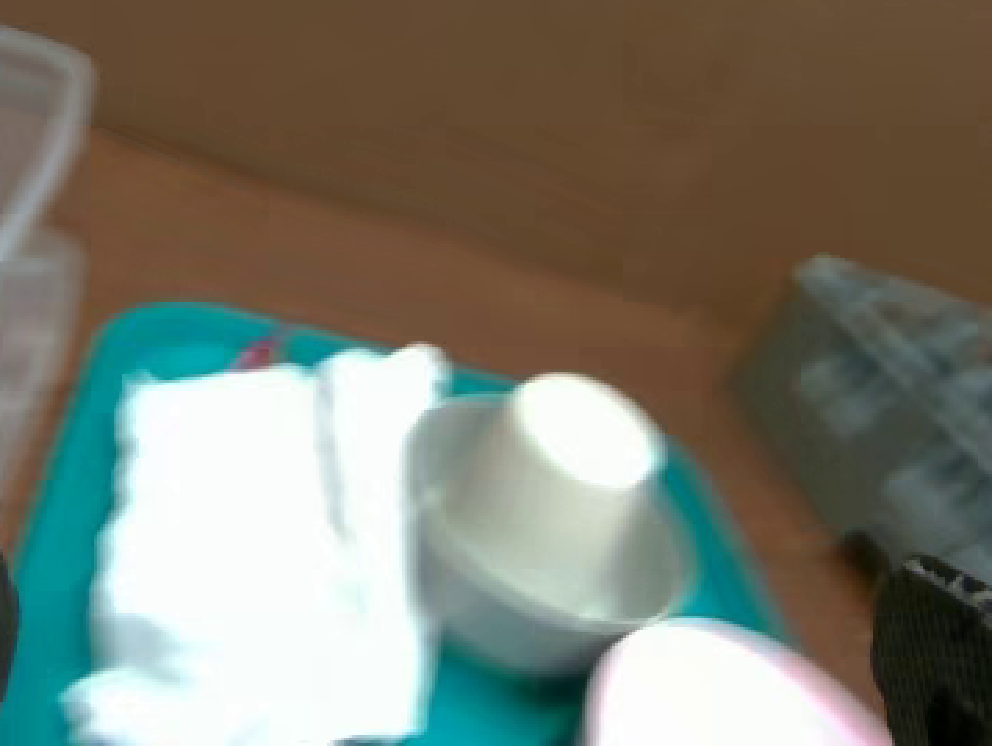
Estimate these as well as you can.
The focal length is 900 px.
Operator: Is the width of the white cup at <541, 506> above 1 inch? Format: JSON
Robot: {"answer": true}
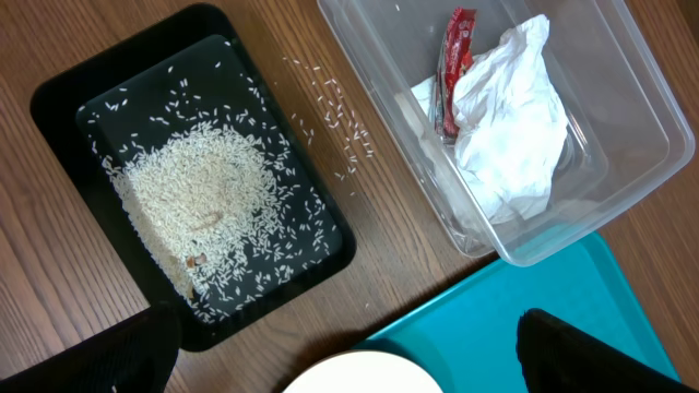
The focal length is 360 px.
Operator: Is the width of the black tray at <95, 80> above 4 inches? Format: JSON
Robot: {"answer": true}
